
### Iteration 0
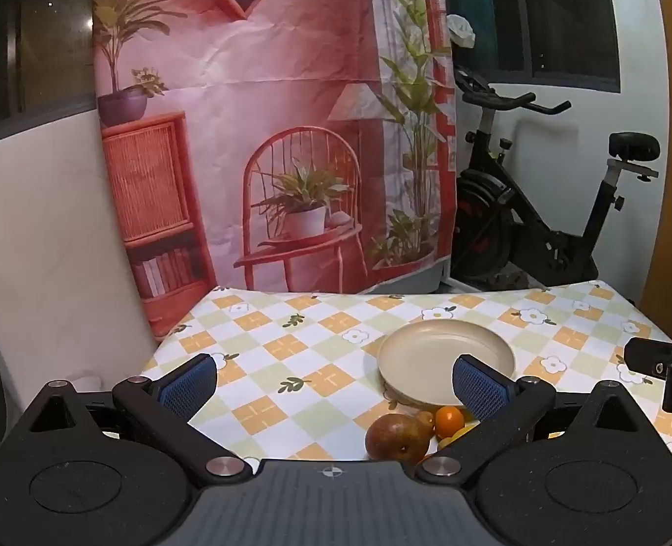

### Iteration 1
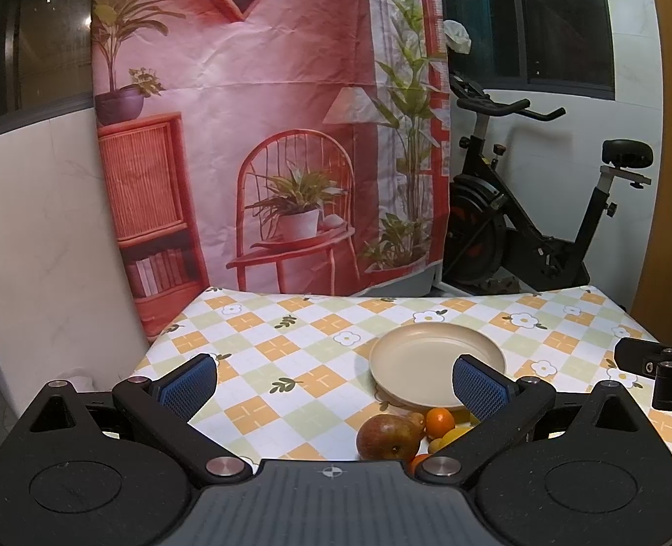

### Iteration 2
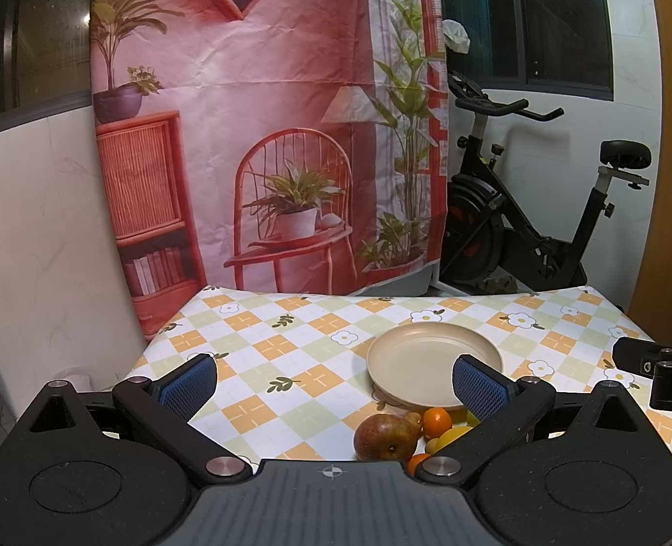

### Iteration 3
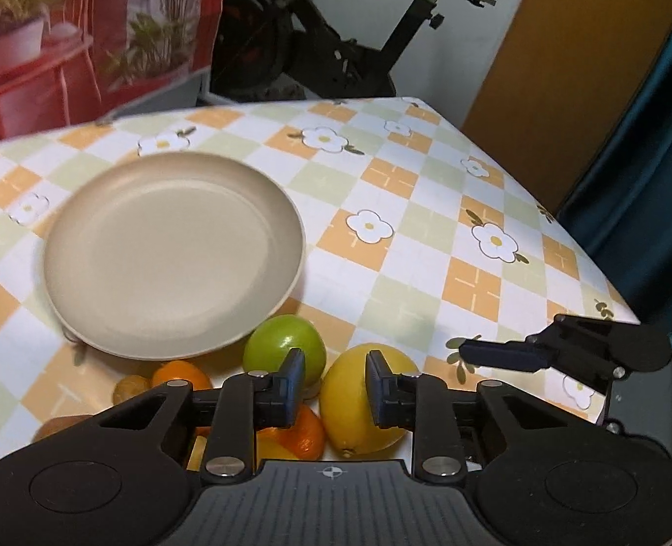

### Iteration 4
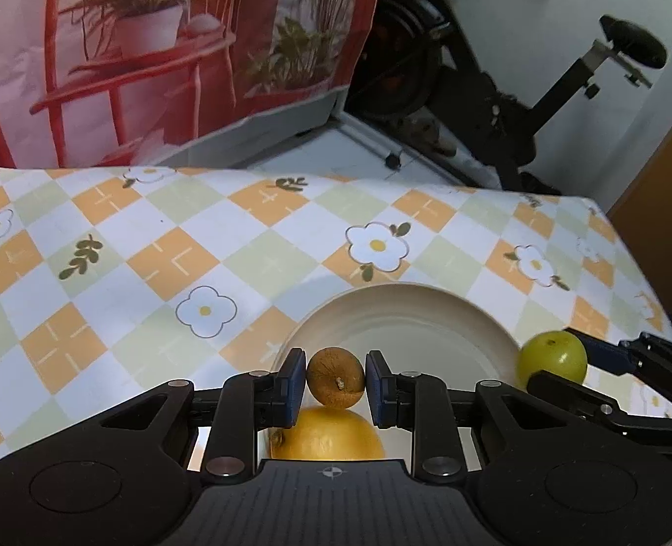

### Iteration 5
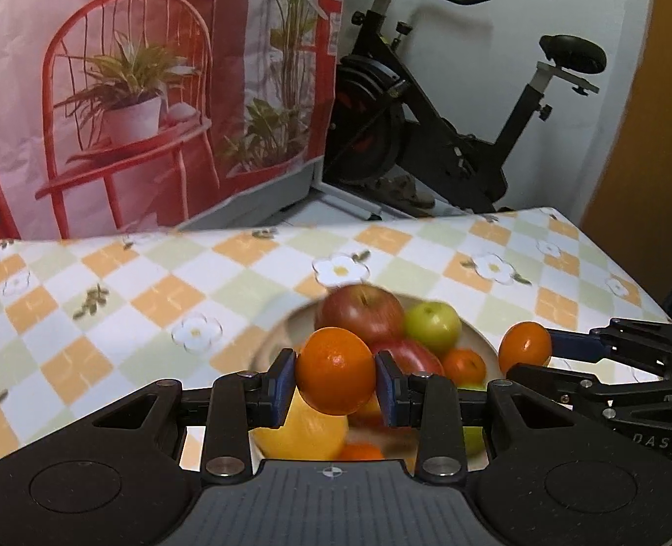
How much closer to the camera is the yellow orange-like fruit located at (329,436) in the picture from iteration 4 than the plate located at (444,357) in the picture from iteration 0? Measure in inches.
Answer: 14.0 inches.
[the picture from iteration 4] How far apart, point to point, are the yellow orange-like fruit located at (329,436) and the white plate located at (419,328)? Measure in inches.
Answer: 5.1 inches.
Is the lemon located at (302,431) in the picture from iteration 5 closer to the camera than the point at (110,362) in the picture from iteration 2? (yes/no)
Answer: Yes.
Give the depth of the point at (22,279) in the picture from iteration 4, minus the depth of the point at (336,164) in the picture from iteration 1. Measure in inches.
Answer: -35.4 inches.
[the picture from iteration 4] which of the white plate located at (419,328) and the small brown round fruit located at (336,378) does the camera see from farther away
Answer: The white plate.
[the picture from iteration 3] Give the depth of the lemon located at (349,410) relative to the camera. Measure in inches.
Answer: 6.1 inches.
